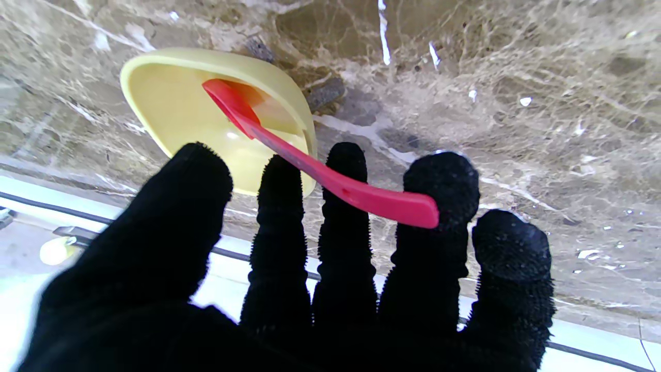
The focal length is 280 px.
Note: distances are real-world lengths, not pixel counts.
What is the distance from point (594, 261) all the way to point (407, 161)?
0.616 feet

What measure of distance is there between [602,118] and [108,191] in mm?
477

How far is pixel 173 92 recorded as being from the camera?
0.141 meters

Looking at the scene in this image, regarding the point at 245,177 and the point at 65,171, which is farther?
the point at 65,171

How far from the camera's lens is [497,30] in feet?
0.365

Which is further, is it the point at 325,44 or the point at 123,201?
the point at 123,201

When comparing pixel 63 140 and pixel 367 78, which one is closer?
pixel 367 78

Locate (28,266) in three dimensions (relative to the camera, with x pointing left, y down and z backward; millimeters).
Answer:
(370, 92, -334)

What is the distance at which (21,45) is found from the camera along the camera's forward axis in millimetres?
179

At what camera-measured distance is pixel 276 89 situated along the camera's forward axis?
0.375 ft

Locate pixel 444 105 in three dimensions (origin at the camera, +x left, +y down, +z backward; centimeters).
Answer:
(-5.7, -4.3, -14.5)

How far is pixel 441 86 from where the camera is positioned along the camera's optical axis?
0.136 metres

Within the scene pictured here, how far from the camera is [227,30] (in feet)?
0.451

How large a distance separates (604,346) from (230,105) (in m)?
0.484

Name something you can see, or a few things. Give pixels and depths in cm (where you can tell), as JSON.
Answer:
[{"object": "spoon", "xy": [331, 175]}, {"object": "bowl", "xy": [170, 103], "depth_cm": 14.5}]

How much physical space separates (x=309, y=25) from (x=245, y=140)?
0.271 ft

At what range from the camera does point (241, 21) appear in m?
0.132

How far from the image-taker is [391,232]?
0.272 metres
